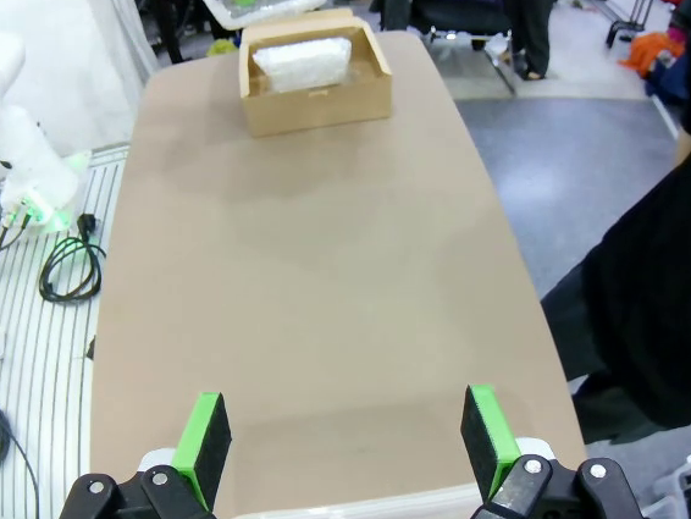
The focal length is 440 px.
Prompt: Which is closest to the camera between the surface at x=545, y=279 and the surface at x=418, y=430?
Response: Pretty sure it's the surface at x=418, y=430.

Prompt: Report the depth value at the surface at x=429, y=401. Measure in m.
Response: That's 0.485 m.

Prompt: The surface at x=418, y=430 to the surface at x=429, y=401, how far (m)?
Response: It's about 0.037 m.

